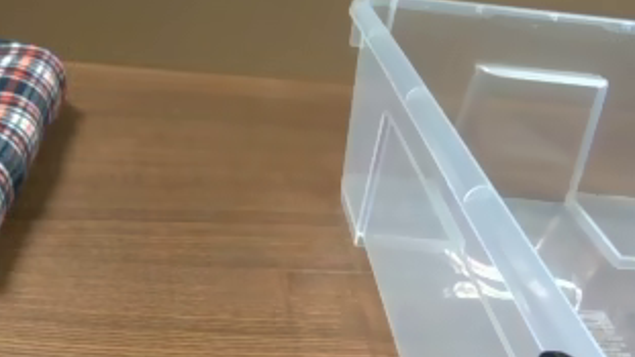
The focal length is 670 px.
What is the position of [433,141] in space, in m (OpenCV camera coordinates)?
(0.044, -0.015, 0.268)

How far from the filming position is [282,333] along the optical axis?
1.141 ft

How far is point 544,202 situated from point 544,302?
0.333 m

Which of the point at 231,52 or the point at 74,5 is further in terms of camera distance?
the point at 231,52

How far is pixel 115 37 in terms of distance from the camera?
584 mm

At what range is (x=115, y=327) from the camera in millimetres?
328

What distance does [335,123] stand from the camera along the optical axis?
56.8 cm

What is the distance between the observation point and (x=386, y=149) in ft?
1.179

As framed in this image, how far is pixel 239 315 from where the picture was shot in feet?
1.159

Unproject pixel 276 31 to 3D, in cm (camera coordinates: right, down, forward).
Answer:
(-3.9, -13.5, 60.6)

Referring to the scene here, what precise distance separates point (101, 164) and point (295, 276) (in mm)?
167

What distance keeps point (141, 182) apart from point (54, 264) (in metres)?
0.101

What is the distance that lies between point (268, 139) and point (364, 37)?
0.583 feet

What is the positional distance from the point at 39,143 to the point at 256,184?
0.150m

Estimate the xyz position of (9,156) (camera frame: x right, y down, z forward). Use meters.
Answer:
(-0.178, -0.013, 0.361)

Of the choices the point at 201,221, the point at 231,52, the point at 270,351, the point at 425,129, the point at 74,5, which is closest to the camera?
the point at 425,129

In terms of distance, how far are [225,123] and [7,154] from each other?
0.676 feet

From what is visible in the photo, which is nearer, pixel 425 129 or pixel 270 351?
pixel 425 129

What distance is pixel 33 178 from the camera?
0.424 m

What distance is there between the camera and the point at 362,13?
39.3cm

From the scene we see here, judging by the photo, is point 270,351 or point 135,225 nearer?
point 270,351

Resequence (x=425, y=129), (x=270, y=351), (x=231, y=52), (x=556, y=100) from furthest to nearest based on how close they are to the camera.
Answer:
(x=231, y=52) → (x=556, y=100) → (x=270, y=351) → (x=425, y=129)

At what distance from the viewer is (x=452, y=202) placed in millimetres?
252
